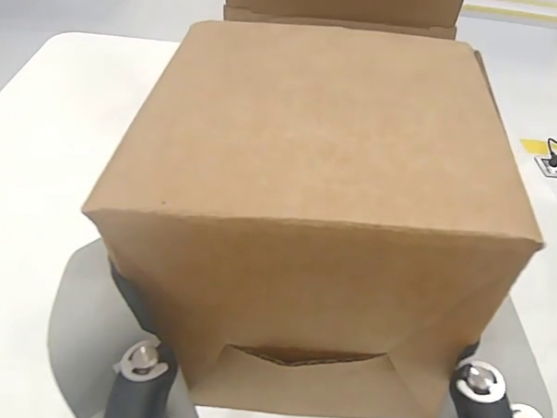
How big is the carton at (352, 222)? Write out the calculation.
Real size: about 8.1 cm
Opposite edges: (84, 206), (541, 234)
Apparent size = sqrt((541 - 84)^2 + (234 - 206)^2) = 458 px
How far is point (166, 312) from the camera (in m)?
0.098
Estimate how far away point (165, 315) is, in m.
0.099
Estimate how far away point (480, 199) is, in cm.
8.0
